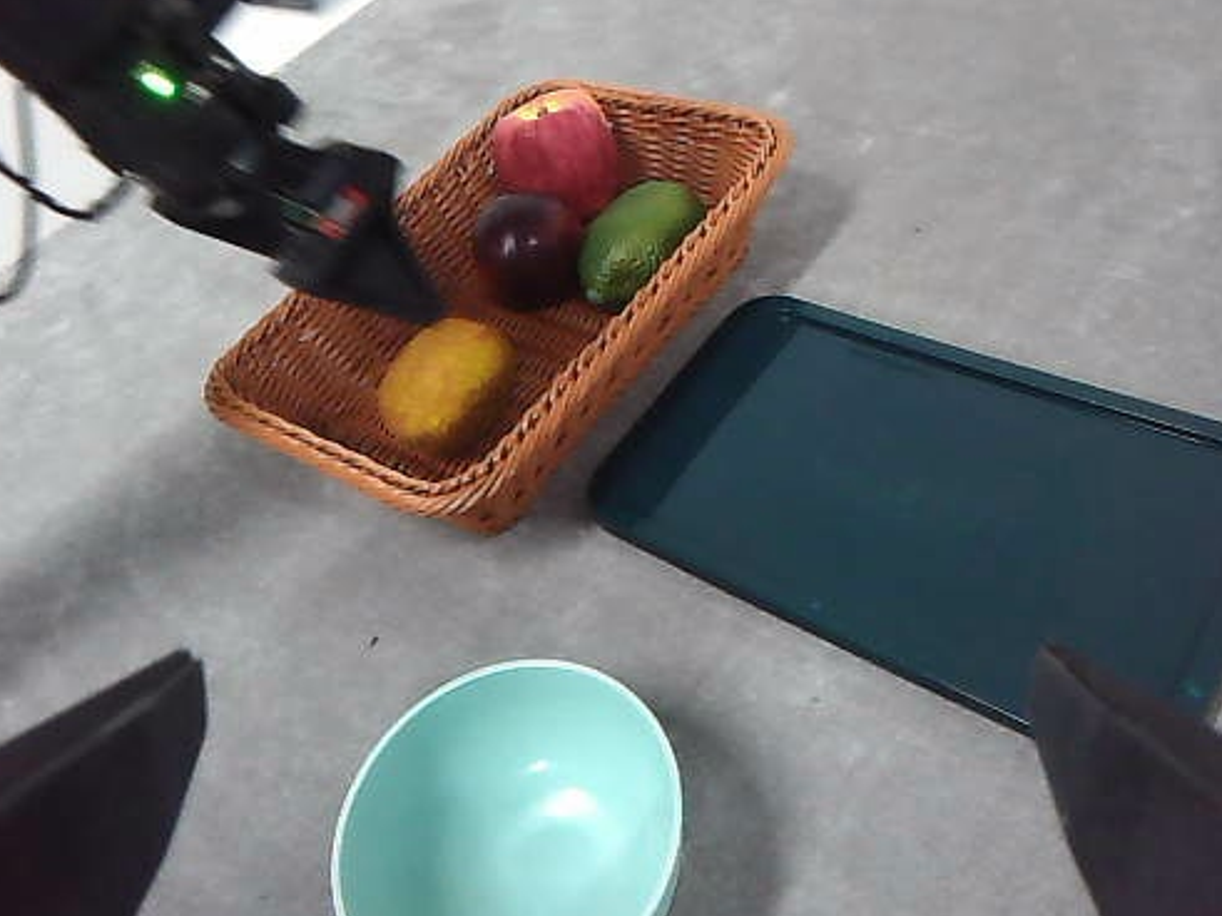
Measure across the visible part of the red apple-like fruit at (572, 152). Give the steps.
Actual size ≈ 6.5 cm
Endpoints: (507, 185), (611, 133)
Apparent size = √((611 − 507)² + (185 − 133)²) = 116 px
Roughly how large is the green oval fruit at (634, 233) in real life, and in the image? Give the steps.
Actual size ≈ 7.4 cm
Endpoints: (585, 290), (678, 183)
Apparent size = √((678 − 585)² + (290 − 183)²) = 142 px
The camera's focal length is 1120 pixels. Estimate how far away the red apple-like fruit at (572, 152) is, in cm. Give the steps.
Depth = focal length × actual size / apparent size = 1120 × 6.5 / 116 = 62.8 cm
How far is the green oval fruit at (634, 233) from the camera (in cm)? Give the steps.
Depth = focal length × actual size / apparent size = 1120 × 7.4 / 142 = 58.4 cm
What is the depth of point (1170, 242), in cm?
55.3
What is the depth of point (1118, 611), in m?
0.425
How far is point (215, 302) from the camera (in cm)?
71.5
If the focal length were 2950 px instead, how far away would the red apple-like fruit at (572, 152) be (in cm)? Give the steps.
Depth = focal length × actual size / apparent size = 2950 × 6.5 / 116 = 165.3 cm
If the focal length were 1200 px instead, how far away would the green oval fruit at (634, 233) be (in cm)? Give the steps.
Depth = focal length × actual size / apparent size = 1200 × 7.4 / 142 = 62.5 cm
